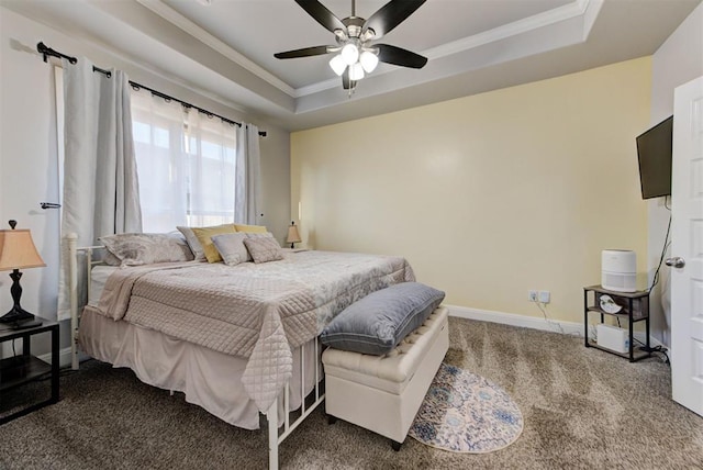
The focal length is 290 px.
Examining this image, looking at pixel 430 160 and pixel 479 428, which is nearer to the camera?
pixel 479 428

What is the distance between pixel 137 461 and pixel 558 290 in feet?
11.7

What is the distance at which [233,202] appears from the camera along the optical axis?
3727mm

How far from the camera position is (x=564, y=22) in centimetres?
245

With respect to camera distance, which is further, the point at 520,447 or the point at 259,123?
the point at 259,123

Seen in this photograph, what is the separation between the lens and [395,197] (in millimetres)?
3910

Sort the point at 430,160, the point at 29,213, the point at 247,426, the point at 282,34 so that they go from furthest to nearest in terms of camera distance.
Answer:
the point at 430,160
the point at 282,34
the point at 29,213
the point at 247,426

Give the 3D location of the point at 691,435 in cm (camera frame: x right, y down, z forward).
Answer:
(176, 104, 151)

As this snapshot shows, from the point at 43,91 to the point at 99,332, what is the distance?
1852 millimetres

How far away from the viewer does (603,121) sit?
278cm

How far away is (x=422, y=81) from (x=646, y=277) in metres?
2.81

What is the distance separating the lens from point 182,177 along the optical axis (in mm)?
3092

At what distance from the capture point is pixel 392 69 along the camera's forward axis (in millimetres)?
3217

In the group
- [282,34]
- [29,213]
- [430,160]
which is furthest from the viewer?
[430,160]

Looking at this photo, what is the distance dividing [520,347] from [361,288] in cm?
162

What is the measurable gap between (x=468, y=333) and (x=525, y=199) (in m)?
1.55

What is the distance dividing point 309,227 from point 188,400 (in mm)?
3229

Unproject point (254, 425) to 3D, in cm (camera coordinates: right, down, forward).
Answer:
(-48, 93, 143)

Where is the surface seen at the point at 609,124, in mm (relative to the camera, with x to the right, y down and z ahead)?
(2435, -1044, 2762)

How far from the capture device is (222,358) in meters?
1.54

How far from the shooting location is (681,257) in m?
1.75

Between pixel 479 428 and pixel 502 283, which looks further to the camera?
pixel 502 283

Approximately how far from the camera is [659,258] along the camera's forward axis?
2471 millimetres
